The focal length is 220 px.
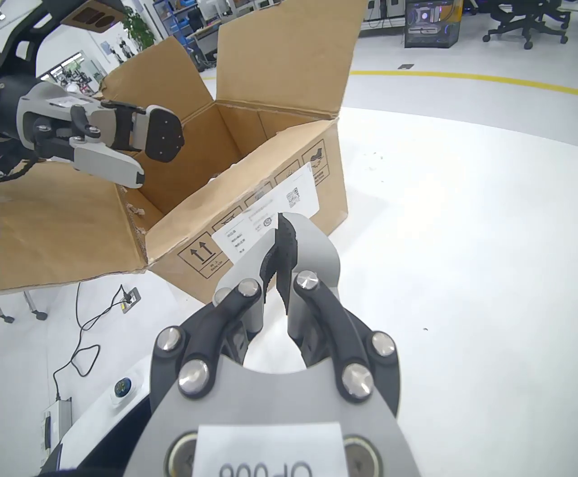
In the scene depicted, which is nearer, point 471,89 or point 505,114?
point 505,114

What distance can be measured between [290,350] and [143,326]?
1.16 metres

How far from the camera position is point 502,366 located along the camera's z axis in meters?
0.18

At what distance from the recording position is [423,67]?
181.4 centimetres

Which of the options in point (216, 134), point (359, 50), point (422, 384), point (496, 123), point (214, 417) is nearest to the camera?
point (214, 417)

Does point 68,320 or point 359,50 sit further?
point 359,50

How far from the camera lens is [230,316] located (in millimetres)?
73

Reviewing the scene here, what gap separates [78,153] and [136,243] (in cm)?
8.3

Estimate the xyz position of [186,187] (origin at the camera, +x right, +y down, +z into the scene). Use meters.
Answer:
(-0.177, -0.081, 0.411)

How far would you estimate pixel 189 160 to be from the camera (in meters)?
0.40

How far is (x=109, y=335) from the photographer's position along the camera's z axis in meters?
1.13

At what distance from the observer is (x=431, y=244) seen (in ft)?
0.90

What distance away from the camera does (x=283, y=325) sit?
0.28 m

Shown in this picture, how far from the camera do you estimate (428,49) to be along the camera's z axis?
6.539 ft

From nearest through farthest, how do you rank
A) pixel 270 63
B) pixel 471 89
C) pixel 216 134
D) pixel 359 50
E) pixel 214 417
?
1. pixel 214 417
2. pixel 270 63
3. pixel 216 134
4. pixel 471 89
5. pixel 359 50

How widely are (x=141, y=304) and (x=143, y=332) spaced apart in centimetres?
17.0

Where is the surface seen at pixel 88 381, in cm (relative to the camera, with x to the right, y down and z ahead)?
(-93.9, 74.9, 100.0)

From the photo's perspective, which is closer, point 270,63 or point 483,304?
point 483,304

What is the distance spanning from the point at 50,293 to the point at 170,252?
2.10 m

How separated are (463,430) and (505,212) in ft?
0.85

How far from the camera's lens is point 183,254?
0.19m

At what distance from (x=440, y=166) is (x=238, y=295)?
0.41m

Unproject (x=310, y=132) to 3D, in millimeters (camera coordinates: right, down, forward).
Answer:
(33, -106, 232)
